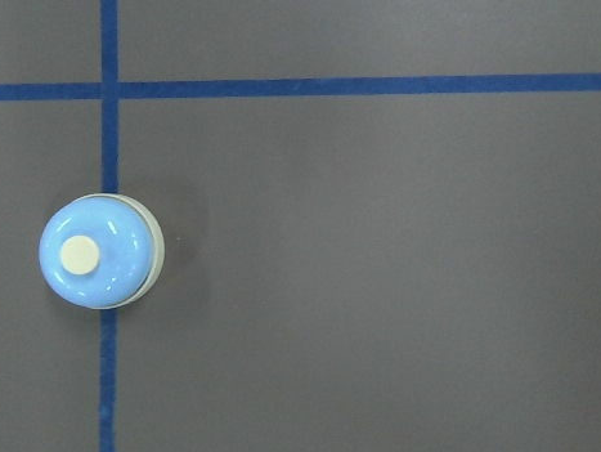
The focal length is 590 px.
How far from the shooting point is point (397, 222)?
0.331 m

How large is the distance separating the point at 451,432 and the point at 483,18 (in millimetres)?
229

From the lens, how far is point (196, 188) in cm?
33.6

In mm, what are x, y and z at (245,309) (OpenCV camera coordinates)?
(-31, 47, 336)

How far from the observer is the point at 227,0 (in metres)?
0.333

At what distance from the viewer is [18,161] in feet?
1.119

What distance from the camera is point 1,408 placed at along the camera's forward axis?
1.132 ft

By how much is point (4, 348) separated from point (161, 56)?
7.55 inches

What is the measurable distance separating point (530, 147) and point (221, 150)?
0.172 m

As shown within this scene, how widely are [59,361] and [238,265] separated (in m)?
0.117

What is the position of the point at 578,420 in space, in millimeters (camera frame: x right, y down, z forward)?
(150, 105, 329)

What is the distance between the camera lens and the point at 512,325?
0.330m

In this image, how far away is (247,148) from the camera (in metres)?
0.334

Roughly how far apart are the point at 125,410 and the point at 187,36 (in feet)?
0.708

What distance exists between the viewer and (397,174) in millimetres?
331

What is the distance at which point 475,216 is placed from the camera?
33.0 centimetres

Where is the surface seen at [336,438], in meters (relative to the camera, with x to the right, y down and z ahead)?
(0.020, 0.117, 0.335)

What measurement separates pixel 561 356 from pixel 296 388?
0.145 metres
